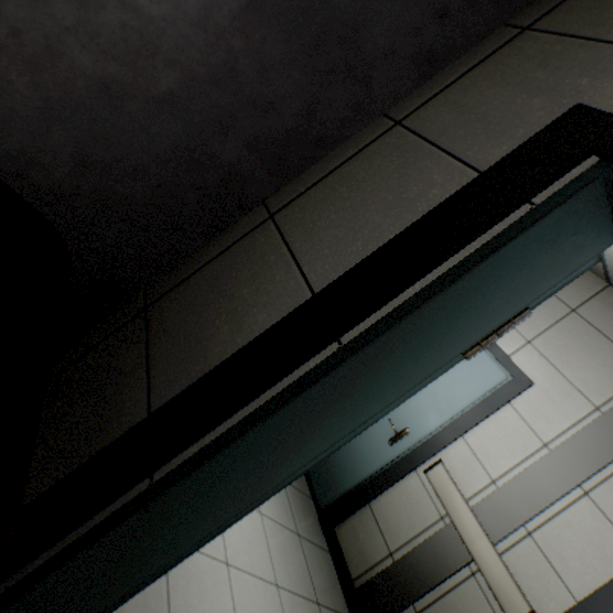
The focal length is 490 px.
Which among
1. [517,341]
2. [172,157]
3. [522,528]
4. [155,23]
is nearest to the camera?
[155,23]

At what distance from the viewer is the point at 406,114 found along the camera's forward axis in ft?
4.74

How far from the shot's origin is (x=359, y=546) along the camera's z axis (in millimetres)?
4129

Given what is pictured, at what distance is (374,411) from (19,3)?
1.26 m

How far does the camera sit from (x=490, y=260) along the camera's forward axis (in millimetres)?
950

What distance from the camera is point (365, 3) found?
4.33 feet

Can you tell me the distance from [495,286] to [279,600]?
9.37 feet

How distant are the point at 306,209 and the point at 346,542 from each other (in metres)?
3.58

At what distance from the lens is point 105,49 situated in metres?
1.23

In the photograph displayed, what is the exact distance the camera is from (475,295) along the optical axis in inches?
39.2

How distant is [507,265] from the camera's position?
0.97 m

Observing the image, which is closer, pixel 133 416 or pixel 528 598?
pixel 133 416

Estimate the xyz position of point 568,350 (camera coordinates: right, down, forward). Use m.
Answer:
(2.24, 0.36, 4.07)

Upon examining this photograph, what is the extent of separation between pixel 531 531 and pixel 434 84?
10.7ft

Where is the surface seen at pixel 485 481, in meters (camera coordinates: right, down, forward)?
(1.41, 1.34, 3.85)

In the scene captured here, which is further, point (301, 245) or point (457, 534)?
point (457, 534)

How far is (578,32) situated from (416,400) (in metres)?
3.75

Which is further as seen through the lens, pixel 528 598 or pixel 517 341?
pixel 517 341

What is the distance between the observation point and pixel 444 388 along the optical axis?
14.8ft

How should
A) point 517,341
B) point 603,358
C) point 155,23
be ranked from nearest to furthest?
point 155,23 < point 603,358 < point 517,341

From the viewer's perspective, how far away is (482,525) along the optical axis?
3669 mm

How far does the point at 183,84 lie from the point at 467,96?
807mm

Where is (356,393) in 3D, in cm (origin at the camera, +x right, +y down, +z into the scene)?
(11, 18, 106)
